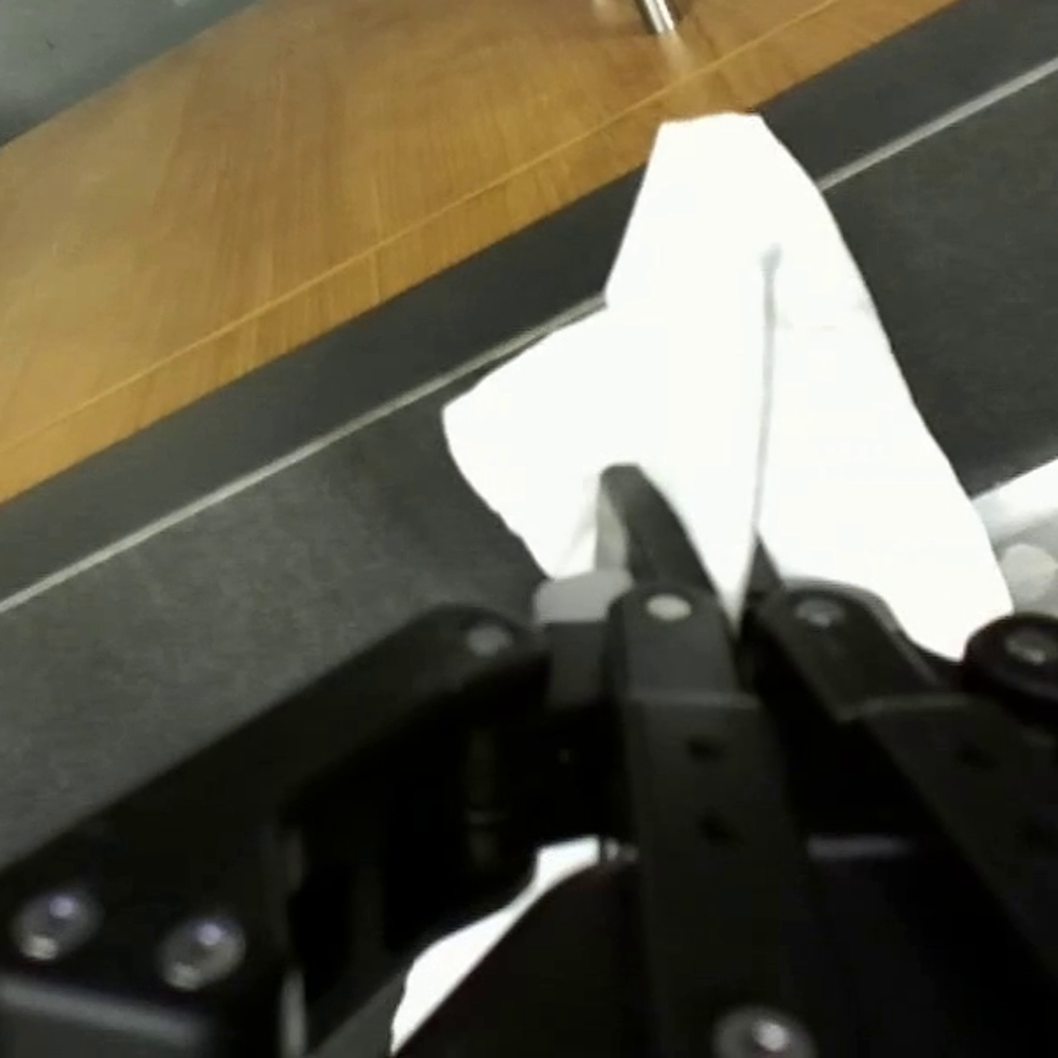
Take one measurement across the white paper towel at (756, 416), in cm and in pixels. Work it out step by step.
True span ≈ 5.7 cm
Opposite edges: (516, 532), (891, 351)
Apparent span = √((891 - 516)² + (532 - 351)²) = 416 px
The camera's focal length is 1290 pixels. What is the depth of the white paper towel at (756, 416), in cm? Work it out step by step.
Distance = focal length · true span / apparent span = 1290 · 5.7 / 416 = 17.7 cm
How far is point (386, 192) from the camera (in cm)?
36.3
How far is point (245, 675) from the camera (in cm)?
19.6
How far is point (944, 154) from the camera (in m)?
0.170
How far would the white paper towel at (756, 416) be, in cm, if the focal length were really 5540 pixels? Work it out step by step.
Distance = focal length · true span / apparent span = 5540 · 5.7 / 416 = 75.9 cm
